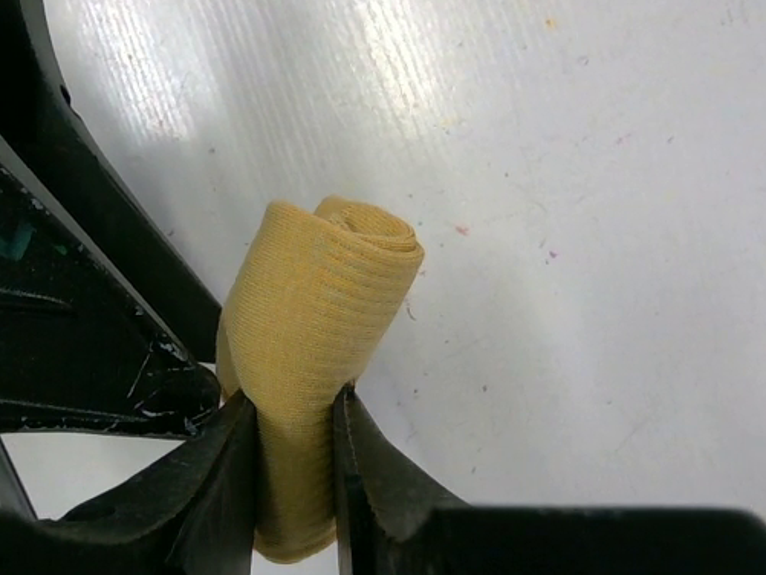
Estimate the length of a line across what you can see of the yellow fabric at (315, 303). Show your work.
True size ≈ 6.5 cm
Opposite edges: (258, 486), (348, 202)
Size in pixels = √((348 − 258)² + (486 − 202)²) = 298 px
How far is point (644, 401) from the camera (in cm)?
27.2
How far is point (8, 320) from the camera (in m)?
0.11
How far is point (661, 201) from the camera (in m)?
0.26
